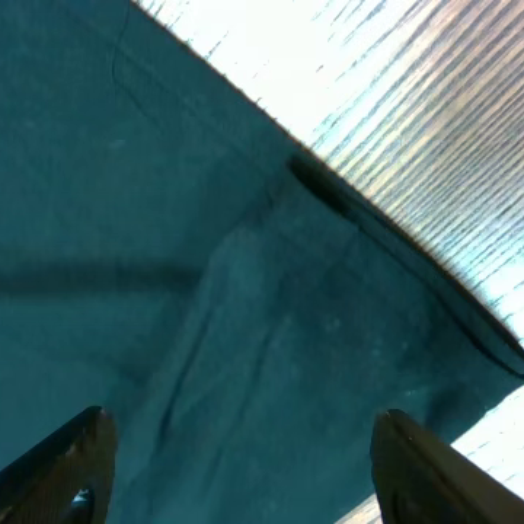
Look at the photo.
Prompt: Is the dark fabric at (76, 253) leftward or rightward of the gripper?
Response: Left

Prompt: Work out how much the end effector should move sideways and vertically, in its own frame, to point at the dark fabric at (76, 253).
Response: Left 8.1 cm, down 2.1 cm

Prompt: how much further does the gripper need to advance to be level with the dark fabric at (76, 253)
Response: 13.7 cm

